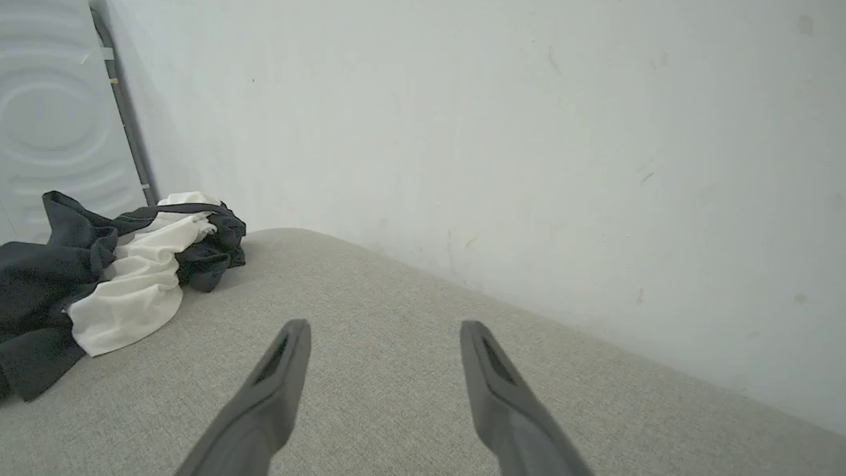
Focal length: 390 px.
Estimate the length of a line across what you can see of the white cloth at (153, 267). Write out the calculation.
Actual size ≈ 16.7 cm
Edges: (89, 354), (193, 214)
Size in pixels = √((193 - 89)² + (354 - 214)²) = 174 px
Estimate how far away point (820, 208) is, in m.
0.29
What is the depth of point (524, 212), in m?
0.48
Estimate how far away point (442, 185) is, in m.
0.56
